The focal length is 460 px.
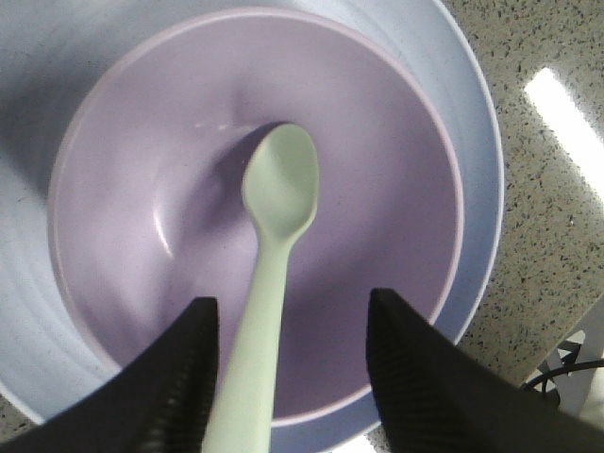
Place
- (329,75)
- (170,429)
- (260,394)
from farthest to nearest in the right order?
(329,75), (260,394), (170,429)

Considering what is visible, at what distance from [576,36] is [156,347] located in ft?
0.873

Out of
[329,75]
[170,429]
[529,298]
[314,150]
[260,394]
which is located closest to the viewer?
[170,429]

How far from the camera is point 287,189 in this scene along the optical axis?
19.1 cm

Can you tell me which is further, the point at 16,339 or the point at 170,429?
the point at 16,339

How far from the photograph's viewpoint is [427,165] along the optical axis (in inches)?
6.72

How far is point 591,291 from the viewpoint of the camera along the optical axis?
261 mm

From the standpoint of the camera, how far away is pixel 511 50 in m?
0.239

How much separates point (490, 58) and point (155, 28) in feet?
0.537

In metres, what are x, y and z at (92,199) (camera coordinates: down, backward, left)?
(-0.003, -0.159, 0.068)

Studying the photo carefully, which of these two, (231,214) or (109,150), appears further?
(231,214)

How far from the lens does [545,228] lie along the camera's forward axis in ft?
0.825

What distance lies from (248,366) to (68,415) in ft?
0.261

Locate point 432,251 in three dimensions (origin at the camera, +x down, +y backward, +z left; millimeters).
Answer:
(16, -171, -52)

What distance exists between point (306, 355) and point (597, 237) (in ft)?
0.620

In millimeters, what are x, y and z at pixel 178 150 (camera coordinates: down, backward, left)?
(-24, -197, 48)

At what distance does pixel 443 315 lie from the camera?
0.212m

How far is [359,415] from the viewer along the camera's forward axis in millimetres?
203

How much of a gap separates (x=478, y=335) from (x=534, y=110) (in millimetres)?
122

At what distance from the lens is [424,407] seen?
0.265ft

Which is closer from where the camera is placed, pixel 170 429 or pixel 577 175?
pixel 170 429

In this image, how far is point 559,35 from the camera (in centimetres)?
24.5

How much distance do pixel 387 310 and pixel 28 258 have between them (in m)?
0.144
